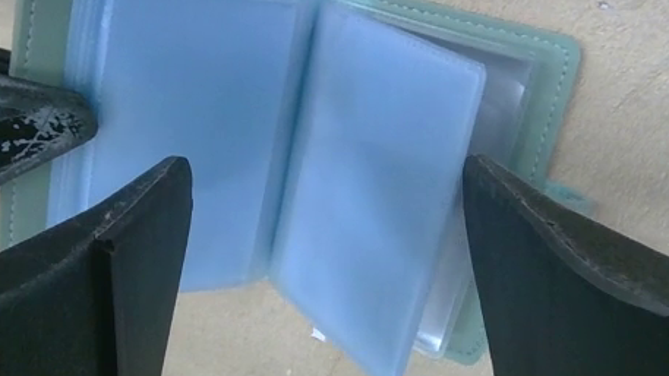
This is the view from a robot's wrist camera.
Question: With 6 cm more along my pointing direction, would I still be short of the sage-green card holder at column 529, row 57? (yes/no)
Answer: no

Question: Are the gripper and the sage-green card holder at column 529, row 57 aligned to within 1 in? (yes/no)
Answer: no

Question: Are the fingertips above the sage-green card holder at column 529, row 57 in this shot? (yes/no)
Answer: no

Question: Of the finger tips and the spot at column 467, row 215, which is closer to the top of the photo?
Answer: the finger tips

